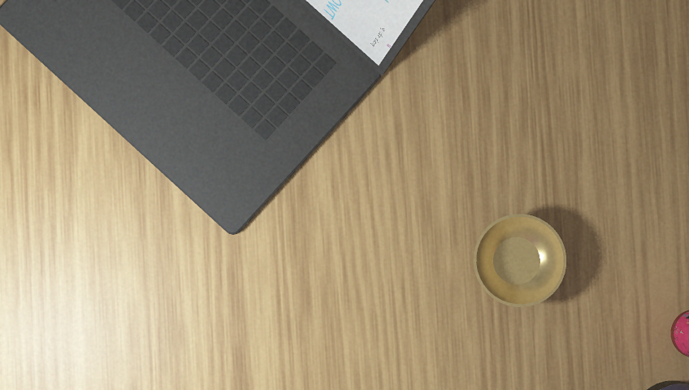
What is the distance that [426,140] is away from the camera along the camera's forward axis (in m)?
1.38

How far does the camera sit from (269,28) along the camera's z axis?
137.3 centimetres

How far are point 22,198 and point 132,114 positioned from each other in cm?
14.9

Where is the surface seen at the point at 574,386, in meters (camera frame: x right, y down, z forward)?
(0.242, 0.202, 1.359)

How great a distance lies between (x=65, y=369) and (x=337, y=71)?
1.405ft

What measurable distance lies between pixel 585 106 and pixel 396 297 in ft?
0.94

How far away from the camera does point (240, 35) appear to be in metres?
1.37

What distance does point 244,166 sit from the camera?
1.36m

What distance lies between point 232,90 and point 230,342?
0.27 metres

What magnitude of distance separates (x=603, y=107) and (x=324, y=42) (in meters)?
0.31

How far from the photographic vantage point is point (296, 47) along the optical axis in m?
1.37

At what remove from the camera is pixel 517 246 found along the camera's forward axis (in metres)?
1.36

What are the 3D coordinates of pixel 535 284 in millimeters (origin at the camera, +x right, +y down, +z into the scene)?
(202, 95, 1357)

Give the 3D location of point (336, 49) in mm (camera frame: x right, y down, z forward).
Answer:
(-8, -155, 1372)

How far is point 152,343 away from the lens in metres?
1.36

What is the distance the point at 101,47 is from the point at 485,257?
466 millimetres

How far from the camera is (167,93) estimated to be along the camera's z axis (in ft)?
4.50

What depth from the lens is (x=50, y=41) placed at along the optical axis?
1.38 meters
